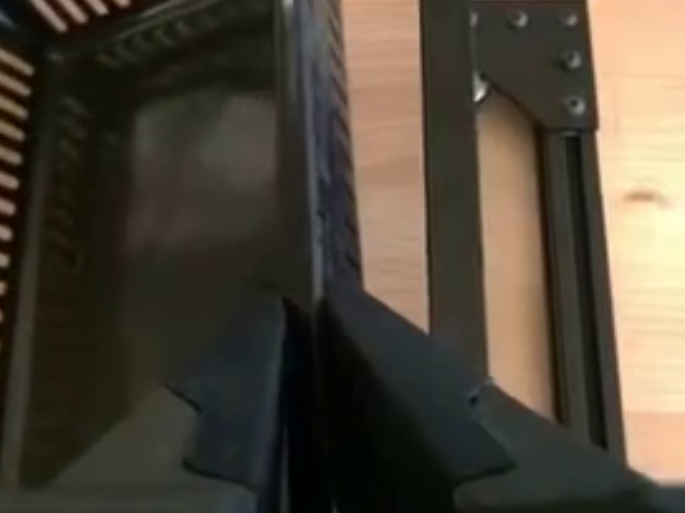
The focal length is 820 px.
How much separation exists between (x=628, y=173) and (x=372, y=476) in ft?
0.940

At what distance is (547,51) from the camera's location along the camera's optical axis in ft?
1.125

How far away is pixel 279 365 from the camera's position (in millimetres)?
79

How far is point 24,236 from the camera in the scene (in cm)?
19.0

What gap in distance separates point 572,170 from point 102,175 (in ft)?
0.673

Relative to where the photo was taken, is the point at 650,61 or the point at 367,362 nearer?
the point at 367,362

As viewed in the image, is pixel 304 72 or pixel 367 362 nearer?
pixel 367 362

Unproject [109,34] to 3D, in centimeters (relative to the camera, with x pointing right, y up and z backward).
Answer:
(-6.0, 5.7, -20.2)

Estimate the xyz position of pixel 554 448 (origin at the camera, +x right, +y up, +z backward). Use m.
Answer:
(0.016, -0.015, -0.068)

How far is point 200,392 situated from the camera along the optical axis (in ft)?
0.237

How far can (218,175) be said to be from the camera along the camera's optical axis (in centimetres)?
18.3

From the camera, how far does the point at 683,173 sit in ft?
1.128

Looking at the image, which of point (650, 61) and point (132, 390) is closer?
point (132, 390)

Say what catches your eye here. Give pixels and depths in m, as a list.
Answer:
- tilted black basket [77, 211]: 0.191 m

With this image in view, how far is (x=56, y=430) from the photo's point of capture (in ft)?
0.572

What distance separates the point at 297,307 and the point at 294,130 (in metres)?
0.026

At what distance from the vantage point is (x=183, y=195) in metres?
0.184
